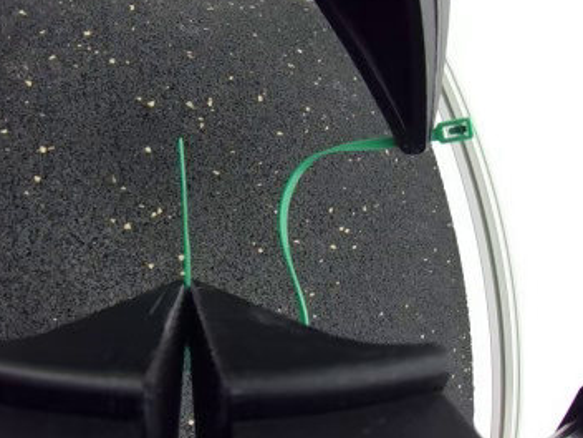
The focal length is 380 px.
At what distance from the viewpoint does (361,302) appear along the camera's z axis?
33.0 centimetres

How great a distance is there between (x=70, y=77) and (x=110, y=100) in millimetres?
38

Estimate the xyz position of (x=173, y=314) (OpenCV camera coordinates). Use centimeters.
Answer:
(-2.4, 2.0, 7.5)

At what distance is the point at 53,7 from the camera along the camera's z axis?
0.768ft

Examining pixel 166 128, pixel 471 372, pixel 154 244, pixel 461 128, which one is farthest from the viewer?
pixel 471 372

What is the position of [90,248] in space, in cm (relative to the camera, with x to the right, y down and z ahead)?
(-12.7, 2.1, 21.6)

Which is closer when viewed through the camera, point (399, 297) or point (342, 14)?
point (342, 14)

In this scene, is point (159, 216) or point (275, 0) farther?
point (275, 0)

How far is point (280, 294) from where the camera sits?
0.29 m

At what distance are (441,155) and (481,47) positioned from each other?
0.626 feet

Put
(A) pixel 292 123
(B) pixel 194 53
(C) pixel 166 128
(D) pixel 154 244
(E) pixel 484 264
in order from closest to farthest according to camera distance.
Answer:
1. (D) pixel 154 244
2. (C) pixel 166 128
3. (B) pixel 194 53
4. (A) pixel 292 123
5. (E) pixel 484 264

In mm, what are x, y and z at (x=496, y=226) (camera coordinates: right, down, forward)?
(292, 16, 476)

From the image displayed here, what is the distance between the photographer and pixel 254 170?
11.82 inches

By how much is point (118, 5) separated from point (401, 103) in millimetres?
275

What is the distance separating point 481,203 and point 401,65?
0.44 metres

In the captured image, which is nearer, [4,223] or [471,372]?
[4,223]

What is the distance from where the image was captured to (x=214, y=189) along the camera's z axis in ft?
0.91

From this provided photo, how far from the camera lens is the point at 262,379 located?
0.04m

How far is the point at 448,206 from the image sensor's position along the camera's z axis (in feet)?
1.46

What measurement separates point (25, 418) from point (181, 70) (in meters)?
0.30

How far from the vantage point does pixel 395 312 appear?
352 millimetres

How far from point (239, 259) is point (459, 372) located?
318mm

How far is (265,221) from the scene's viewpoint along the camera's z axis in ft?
0.97
